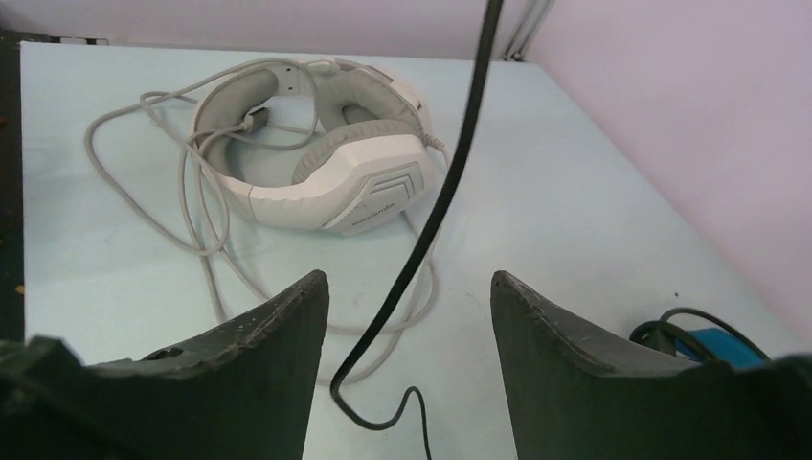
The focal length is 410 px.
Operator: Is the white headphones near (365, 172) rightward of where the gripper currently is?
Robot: No.
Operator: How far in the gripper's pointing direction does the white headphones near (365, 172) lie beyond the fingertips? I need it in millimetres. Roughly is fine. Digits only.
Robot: 142
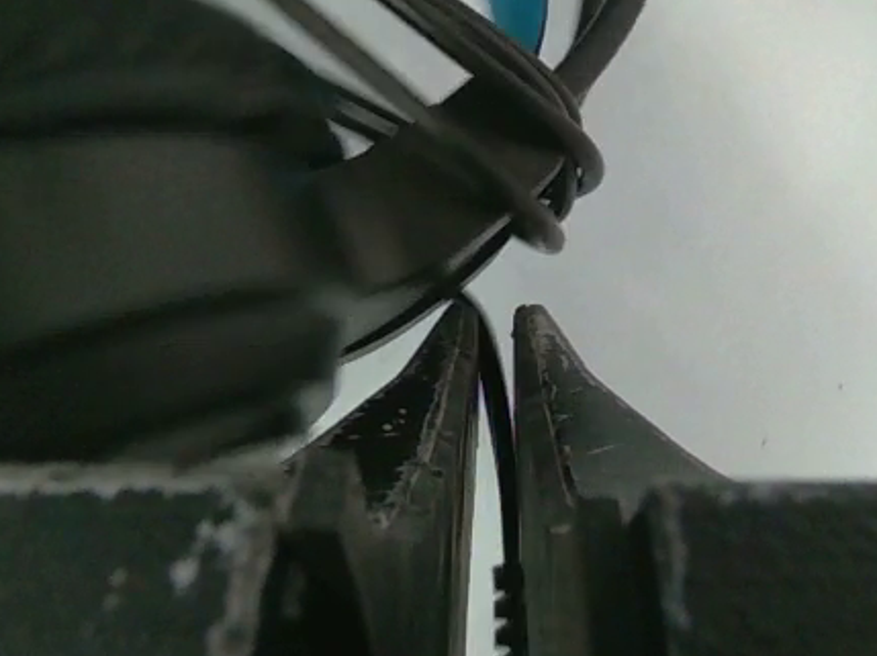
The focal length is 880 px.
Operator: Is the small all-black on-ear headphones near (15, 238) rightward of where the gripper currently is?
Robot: No.
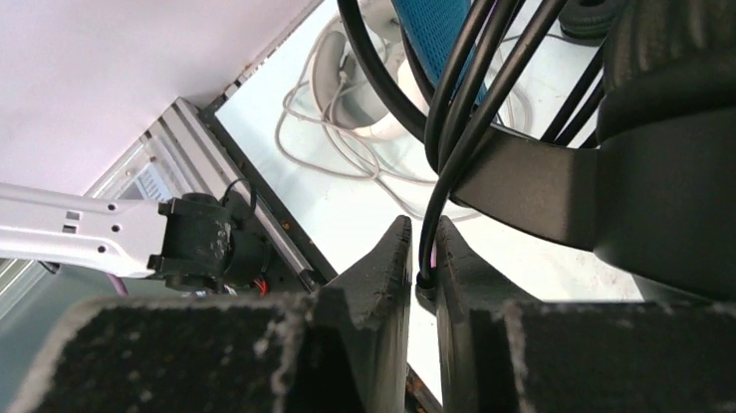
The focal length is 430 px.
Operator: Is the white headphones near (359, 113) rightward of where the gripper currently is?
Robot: No.
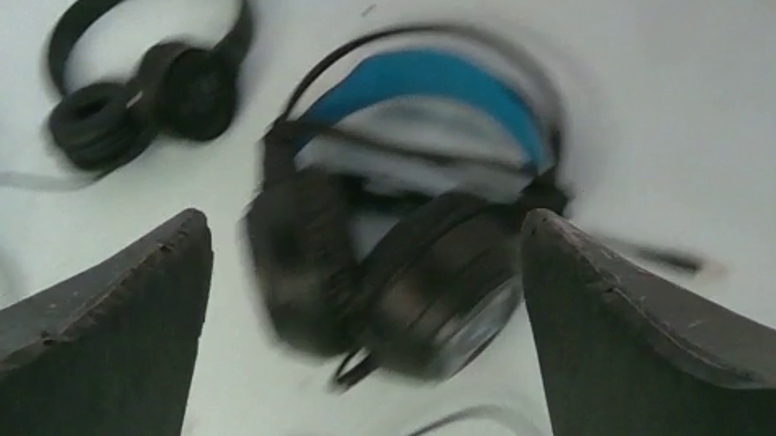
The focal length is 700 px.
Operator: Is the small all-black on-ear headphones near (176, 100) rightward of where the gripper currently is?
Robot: No.
